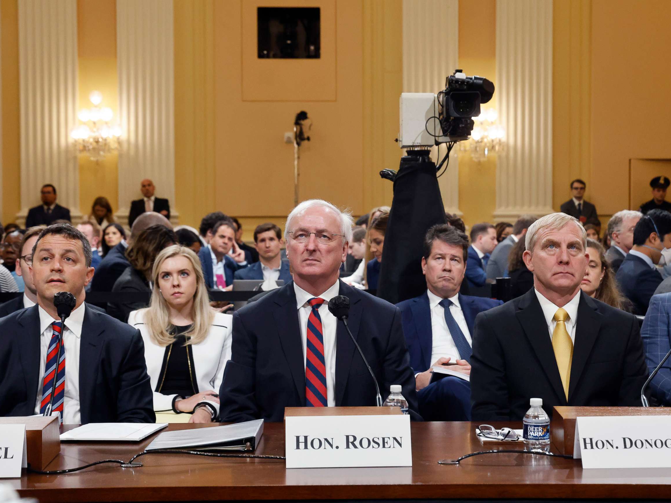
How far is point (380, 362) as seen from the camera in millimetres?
2530

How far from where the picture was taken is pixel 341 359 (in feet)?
8.12

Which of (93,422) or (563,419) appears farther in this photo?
(93,422)

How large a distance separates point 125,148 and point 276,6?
9.10 ft

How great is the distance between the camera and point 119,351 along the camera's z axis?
101 inches

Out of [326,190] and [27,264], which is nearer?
[27,264]

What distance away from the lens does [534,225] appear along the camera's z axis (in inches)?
106

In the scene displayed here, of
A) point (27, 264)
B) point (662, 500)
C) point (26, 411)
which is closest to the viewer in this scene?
point (662, 500)

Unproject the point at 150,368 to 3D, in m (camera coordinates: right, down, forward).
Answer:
(-0.78, 0.50, 3.43)

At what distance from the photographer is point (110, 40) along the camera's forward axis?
10.7 m

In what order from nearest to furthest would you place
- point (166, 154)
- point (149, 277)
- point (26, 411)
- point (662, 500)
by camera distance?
point (662, 500), point (26, 411), point (149, 277), point (166, 154)

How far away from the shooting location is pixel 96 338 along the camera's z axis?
2543 millimetres

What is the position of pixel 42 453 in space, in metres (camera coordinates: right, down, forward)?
(-0.63, 0.44, 1.74)

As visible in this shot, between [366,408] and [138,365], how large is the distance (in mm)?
983

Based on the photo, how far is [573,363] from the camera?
8.17 feet

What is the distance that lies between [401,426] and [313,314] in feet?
2.57

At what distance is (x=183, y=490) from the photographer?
1605 millimetres

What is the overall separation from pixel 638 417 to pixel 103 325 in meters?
1.62

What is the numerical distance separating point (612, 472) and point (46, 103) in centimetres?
1014

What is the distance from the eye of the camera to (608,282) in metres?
3.83

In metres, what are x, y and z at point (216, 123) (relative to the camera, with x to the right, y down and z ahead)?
(-1.61, -1.72, 10.86)

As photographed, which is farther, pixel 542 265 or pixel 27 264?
pixel 27 264

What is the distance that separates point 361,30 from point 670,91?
4.34 meters
